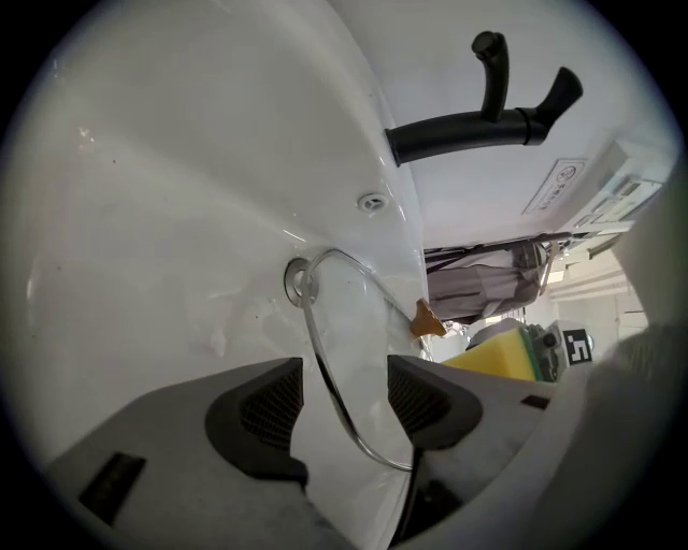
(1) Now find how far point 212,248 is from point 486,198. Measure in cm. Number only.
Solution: 54.1
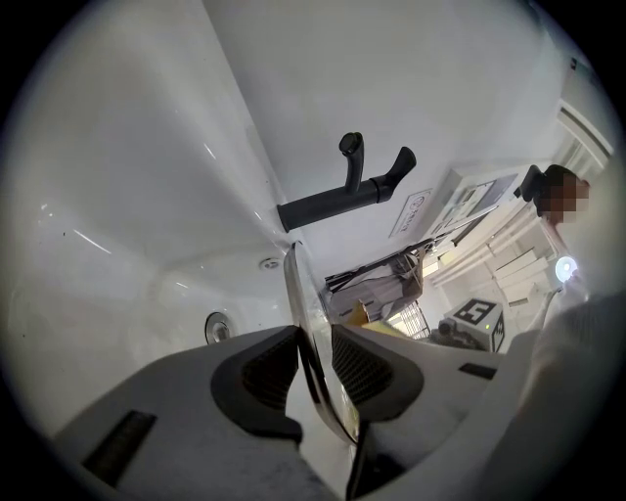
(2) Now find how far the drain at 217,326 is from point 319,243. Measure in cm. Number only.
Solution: 35.8
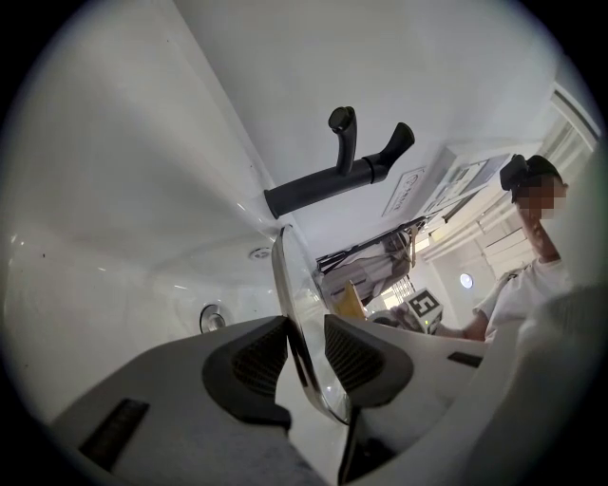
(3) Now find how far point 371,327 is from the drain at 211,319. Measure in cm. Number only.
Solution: 19.7
